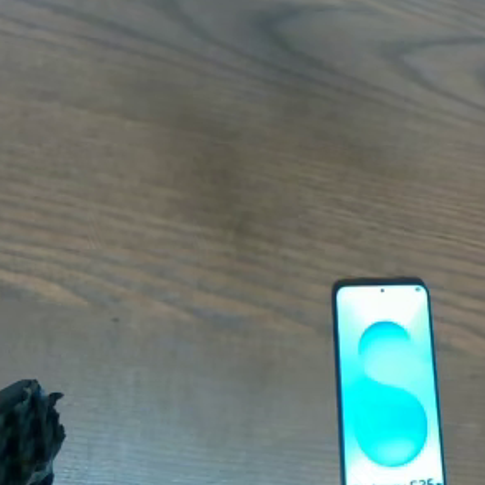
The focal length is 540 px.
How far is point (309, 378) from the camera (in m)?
0.386
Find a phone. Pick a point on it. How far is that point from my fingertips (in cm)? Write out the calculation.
Where the fingertips would meet: pixel (297, 419), depth: about 9.5 cm
Phone: pixel (391, 452), depth: about 37.9 cm
Ahead = object depth - fingertip depth = 37.9 - 9.5 = 28.4 cm
Right of the fingertips: about 6.4 cm
Down from the fingertips: about 12.4 cm
Straight-line distance = sqrt(ahead^2 + right^2 + down^2) = sqrt(28.4^2 + 6.4^2 + 12.4^2) = 31.6 cm
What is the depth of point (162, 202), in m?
0.394
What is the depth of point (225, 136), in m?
0.416
